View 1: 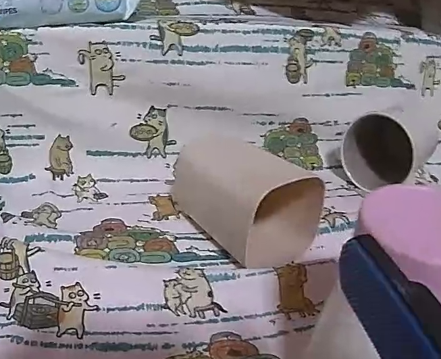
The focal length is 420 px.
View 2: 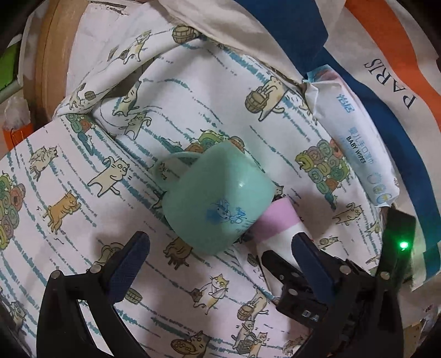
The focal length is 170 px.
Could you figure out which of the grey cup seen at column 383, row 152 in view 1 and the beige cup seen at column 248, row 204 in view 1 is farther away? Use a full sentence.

Between the grey cup seen at column 383, row 152 in view 1 and the beige cup seen at column 248, row 204 in view 1, the more distant from the lens is the grey cup.

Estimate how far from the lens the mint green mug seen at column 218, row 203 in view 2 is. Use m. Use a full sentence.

The mint green mug seen at column 218, row 203 in view 2 is at a depth of 0.14 m.

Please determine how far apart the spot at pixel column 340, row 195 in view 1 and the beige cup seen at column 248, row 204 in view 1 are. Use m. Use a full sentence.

The beige cup seen at column 248, row 204 in view 1 lies at a distance from the spot at pixel column 340, row 195 in view 1 of about 0.17 m.

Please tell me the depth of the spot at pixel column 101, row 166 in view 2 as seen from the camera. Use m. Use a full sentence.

Relative to the camera, the spot at pixel column 101, row 166 in view 2 sits at a depth of 0.15 m.

